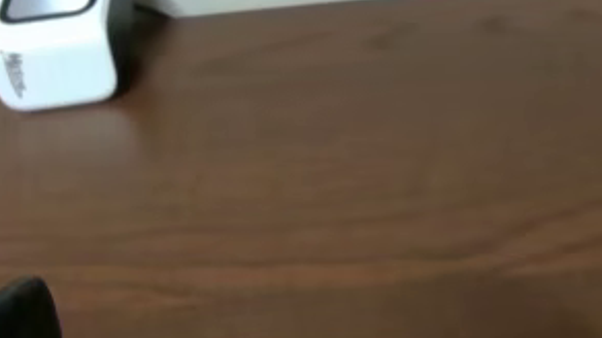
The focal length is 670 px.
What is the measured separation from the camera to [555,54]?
18.48 inches

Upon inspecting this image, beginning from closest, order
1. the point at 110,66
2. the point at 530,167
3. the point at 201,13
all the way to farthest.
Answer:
the point at 530,167 < the point at 110,66 < the point at 201,13

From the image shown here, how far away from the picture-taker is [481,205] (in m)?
0.36

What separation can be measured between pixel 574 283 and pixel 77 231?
0.27 meters

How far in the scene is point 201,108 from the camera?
48.9 cm

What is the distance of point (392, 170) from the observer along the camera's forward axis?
0.40m

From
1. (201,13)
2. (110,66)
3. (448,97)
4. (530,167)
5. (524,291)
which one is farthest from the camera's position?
(201,13)

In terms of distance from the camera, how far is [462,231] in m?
0.34

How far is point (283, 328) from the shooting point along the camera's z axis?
318 millimetres

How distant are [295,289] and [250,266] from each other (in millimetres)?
30

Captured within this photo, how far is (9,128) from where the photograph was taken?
50.9cm

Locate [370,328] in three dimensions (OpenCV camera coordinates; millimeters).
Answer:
(32, 71, 308)

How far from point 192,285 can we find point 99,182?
12.2 cm

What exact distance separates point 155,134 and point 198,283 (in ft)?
0.49

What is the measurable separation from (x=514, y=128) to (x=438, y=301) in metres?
0.14

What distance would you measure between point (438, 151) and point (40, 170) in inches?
10.11

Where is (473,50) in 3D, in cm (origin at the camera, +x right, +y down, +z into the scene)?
(13.2, -9.1, 49.5)

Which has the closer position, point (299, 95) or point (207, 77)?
point (299, 95)

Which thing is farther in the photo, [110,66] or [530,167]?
[110,66]

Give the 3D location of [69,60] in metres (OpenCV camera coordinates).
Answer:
(-0.159, -0.077, 0.483)

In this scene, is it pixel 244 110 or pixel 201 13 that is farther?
pixel 201 13

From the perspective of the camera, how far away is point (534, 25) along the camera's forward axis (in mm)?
510

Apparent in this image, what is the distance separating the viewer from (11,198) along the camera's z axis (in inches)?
17.20
